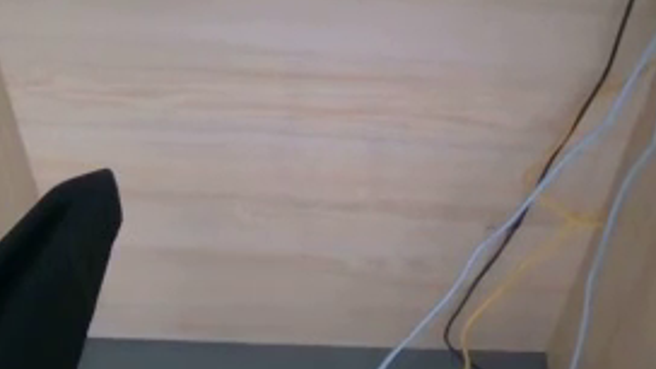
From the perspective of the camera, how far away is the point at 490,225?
42.05 inches

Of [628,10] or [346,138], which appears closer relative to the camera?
[628,10]

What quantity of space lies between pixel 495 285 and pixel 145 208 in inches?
19.35

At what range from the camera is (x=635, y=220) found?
3.069 ft

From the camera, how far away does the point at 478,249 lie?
1.098m

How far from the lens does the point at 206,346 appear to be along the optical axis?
1258mm

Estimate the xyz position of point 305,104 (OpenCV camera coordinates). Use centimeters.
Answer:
(-2.4, -9.0, 95.4)

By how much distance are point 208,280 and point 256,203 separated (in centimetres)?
17.2

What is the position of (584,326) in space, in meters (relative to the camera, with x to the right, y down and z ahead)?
(0.349, 0.194, 1.081)

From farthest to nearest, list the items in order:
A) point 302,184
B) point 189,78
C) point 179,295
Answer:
point 179,295, point 302,184, point 189,78

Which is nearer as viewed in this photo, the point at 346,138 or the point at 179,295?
the point at 346,138

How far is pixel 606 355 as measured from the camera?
1.004 m

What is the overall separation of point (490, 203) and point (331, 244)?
0.731ft

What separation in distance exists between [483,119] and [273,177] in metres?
0.270

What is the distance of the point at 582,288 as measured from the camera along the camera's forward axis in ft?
3.609

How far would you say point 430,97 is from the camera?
0.939 m

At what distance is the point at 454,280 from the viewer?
1147 millimetres

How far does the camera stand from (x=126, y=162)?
3.377 ft

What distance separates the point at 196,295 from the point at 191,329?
0.273ft

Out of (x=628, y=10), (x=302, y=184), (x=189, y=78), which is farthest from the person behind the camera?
(x=302, y=184)

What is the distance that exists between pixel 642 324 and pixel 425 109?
0.346 metres

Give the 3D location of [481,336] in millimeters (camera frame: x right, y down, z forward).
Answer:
(235, 233, 1224)

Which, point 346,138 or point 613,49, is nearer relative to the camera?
point 613,49
